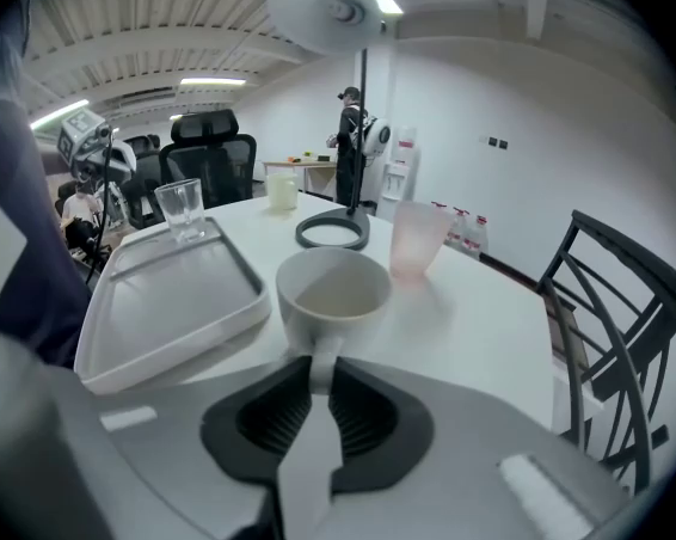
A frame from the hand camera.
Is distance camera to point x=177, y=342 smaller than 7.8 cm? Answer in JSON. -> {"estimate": false}
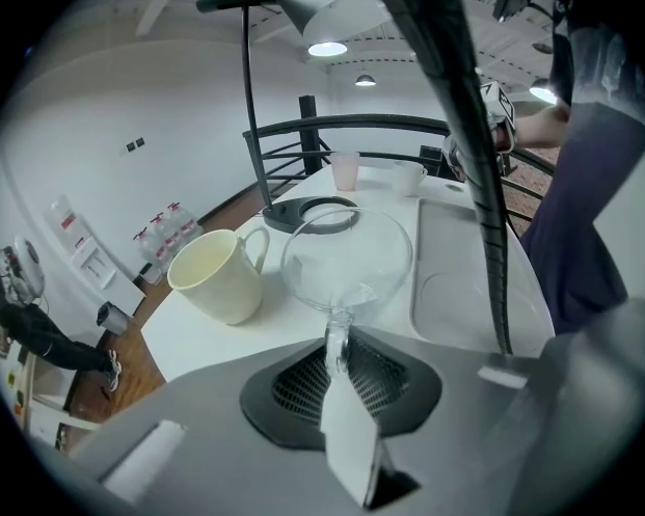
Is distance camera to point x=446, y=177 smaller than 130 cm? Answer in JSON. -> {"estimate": true}
